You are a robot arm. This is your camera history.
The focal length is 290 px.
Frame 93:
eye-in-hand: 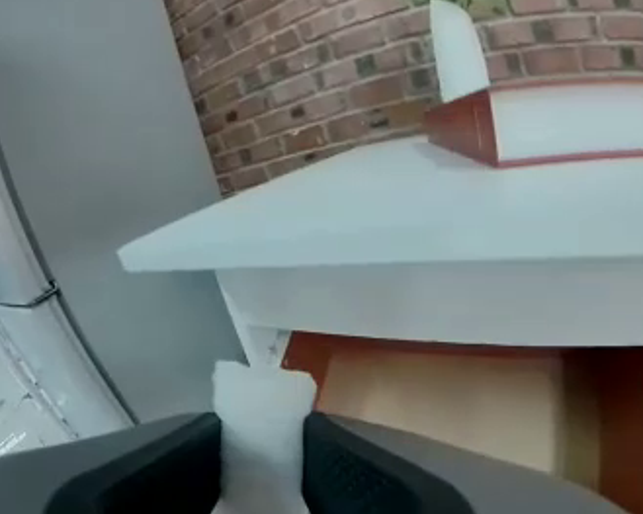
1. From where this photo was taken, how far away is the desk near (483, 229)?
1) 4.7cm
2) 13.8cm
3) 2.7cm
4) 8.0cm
4) 8.0cm
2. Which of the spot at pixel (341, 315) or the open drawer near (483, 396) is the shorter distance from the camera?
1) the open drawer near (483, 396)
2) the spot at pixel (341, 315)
2) the spot at pixel (341, 315)
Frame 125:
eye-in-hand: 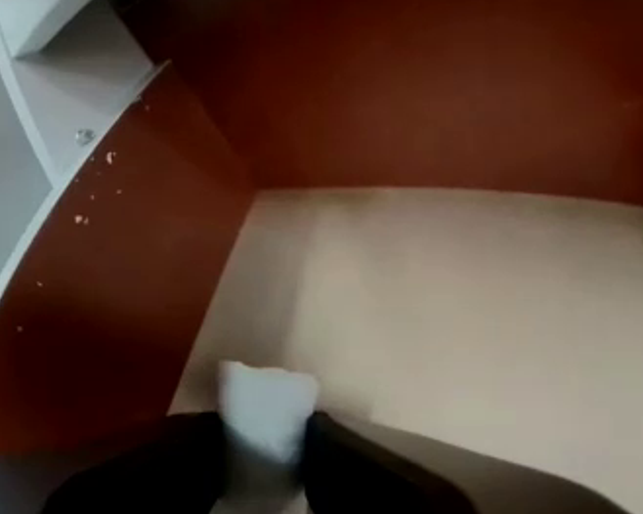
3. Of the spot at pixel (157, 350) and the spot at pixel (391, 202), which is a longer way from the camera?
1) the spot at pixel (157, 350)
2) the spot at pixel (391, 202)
2) the spot at pixel (391, 202)
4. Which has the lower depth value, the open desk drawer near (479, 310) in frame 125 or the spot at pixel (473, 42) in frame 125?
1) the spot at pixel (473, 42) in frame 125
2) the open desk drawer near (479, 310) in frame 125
1) the spot at pixel (473, 42) in frame 125
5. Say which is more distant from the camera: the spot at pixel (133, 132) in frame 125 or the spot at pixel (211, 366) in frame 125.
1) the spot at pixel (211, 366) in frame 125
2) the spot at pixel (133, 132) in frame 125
1) the spot at pixel (211, 366) in frame 125
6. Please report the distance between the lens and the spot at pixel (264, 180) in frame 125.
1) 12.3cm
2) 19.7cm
2) 19.7cm
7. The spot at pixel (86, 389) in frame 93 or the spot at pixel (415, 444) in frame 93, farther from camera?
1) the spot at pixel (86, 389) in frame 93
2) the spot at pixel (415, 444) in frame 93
1) the spot at pixel (86, 389) in frame 93
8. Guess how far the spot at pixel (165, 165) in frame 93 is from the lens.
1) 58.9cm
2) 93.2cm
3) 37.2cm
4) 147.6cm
1) 58.9cm
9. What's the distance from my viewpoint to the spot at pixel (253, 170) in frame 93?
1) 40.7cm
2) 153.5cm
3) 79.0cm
3) 79.0cm
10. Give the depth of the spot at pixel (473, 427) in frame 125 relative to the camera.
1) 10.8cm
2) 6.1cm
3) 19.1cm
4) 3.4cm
1) 10.8cm
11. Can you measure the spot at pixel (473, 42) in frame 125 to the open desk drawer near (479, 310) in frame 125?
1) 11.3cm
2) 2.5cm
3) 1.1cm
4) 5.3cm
1) 11.3cm
